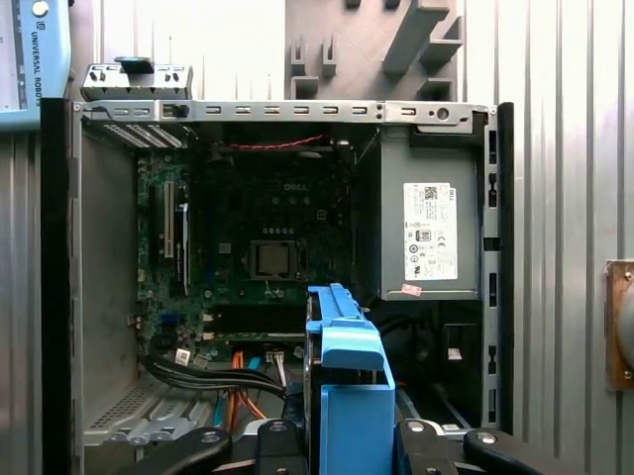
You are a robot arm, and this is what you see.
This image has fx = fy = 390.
Measured from the camera, the spot at pixel (510,339) is 30.1 cm away.
Comparing the spot at pixel (98,82) and the spot at pixel (12,381), the more distant object is the spot at pixel (12,381).
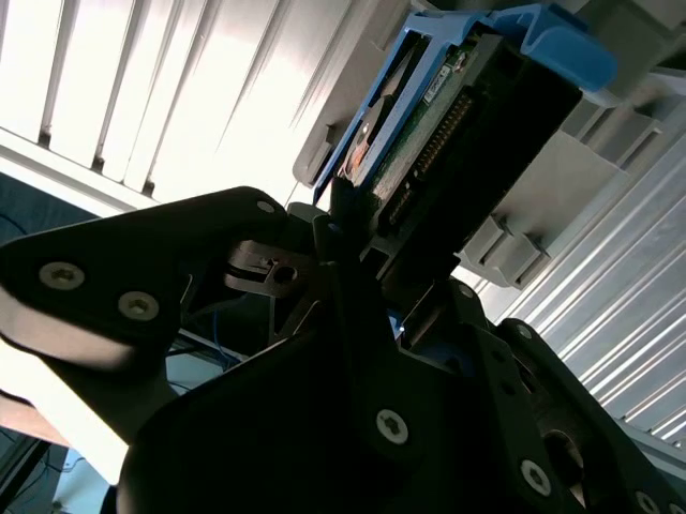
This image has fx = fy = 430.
Measured from the camera, the spot at pixel (630,472) is 8.5 cm away.
Comparing the spot at pixel (227,387) and the spot at pixel (668,323), the more distant object is the spot at pixel (668,323).
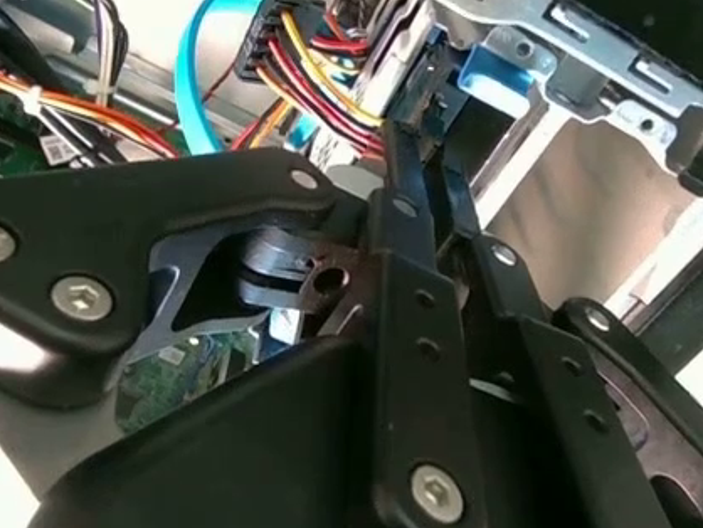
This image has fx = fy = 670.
Measured from the camera, the spot at pixel (179,422) is 7.1 cm away.
Comparing the spot at pixel (424,242) and the spot at pixel (125,105), the more distant object is the spot at pixel (125,105).
